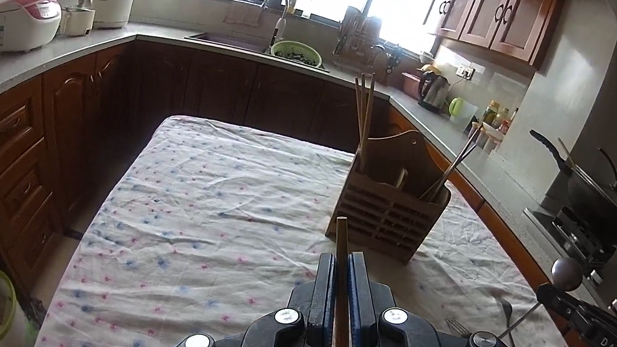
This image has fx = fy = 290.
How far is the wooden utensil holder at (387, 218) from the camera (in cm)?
44.9
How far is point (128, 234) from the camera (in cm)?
29.2
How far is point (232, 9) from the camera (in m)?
1.58
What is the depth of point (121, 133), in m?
1.29
